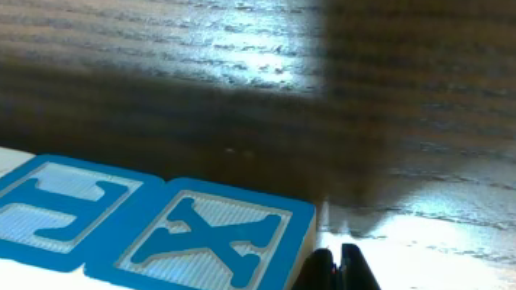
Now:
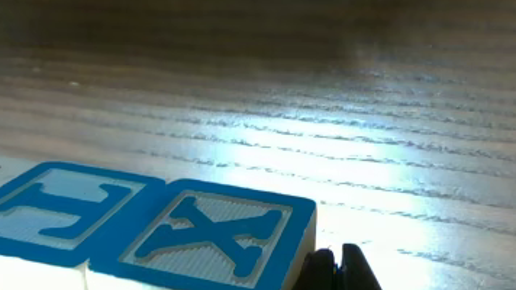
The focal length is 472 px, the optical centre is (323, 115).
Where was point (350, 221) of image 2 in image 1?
[394, 259]
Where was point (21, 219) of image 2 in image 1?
moved
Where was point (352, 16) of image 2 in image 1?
out of view
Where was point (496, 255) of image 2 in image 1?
out of view
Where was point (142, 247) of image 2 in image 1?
on the gripper
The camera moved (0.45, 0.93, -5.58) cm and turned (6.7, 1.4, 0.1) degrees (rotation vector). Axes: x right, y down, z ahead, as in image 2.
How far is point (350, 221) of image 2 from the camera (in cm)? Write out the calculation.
Match in image 1: (394, 259)
Lens distortion: small
Without the rotation = (394, 259) rotated by (-6.7, -1.4, -0.1) degrees = (385, 321)
Parallax in y = 321 - 221 = 100 px
Pixels from centre = 321 - 115 = 206 px
Depth = (focal length * move down - pixels from centre * move ahead) / parallax = (472 * 0.93 - 206 * (-5.58)) / 100 = (438.96 - (-1149.48)) / 100 = 1588.44 / 100 = 15.9 cm
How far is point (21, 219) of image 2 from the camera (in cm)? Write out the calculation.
Match in image 1: it moved, so can't triangulate
Depth by eye ~ 9.5 cm
